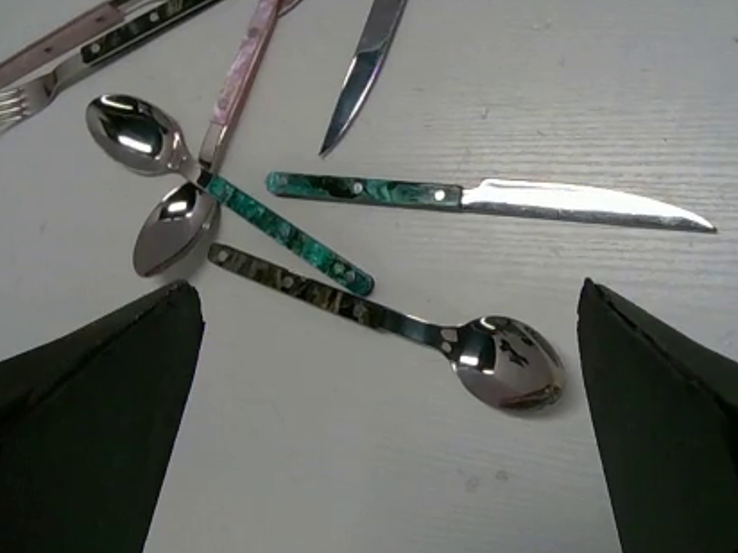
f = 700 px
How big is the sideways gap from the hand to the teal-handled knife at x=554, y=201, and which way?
0.073 m to the right
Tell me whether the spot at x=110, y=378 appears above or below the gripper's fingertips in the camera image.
below
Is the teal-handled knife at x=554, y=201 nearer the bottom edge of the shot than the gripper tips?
no
